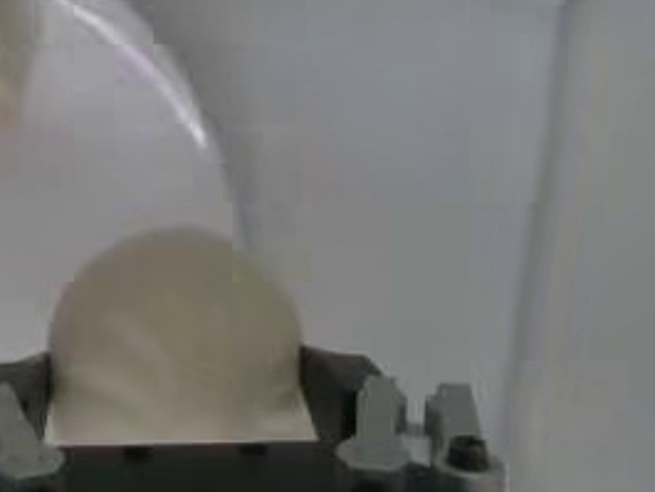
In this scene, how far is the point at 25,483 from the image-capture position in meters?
0.142

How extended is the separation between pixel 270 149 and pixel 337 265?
2.77 inches

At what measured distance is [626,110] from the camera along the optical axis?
0.516 meters

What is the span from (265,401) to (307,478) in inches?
2.71

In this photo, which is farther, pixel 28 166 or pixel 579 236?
pixel 579 236

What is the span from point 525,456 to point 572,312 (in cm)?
8.6

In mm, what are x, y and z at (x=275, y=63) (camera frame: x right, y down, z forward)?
(-26, -90, 401)

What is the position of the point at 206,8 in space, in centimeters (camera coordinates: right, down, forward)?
(-5.7, -11.3, 37.9)

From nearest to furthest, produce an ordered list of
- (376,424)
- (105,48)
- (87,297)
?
(376,424) < (87,297) < (105,48)

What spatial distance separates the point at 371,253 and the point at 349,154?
0.174 ft

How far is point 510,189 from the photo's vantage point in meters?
0.484

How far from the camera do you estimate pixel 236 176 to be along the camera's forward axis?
39.4 centimetres

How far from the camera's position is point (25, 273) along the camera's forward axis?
340mm

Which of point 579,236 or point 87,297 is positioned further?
point 579,236

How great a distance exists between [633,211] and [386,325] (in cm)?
17.6

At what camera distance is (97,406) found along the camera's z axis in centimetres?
21.6

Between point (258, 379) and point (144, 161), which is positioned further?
point (144, 161)

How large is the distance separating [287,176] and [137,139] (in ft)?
0.287

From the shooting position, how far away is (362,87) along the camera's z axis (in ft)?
1.403

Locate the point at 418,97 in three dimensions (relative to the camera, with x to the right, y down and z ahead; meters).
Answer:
(0.046, -0.079, 0.447)

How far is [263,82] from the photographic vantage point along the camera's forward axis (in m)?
0.398

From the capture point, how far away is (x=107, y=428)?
215 mm

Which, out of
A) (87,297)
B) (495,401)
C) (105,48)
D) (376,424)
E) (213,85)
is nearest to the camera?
(376,424)
